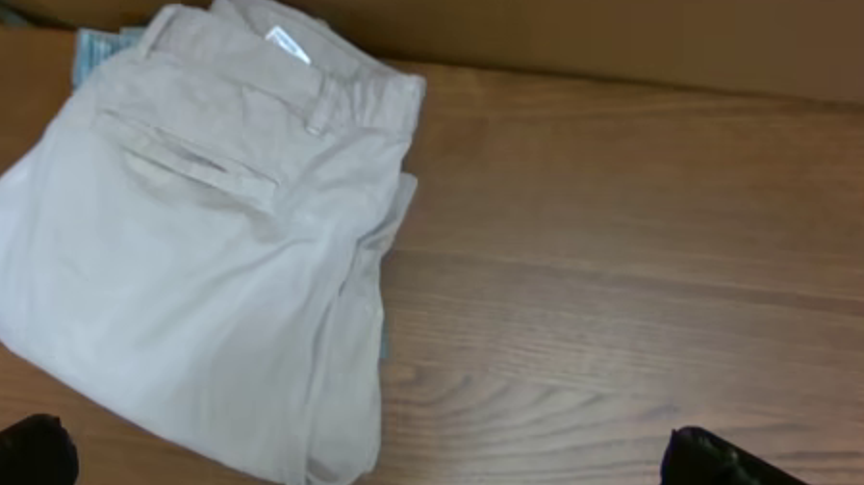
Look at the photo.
### In gripper-forward terms, how far away is the white label from the tips?
15.7 inches

### Sideways, where's the white label compared to the fingertips?
2.6 inches left

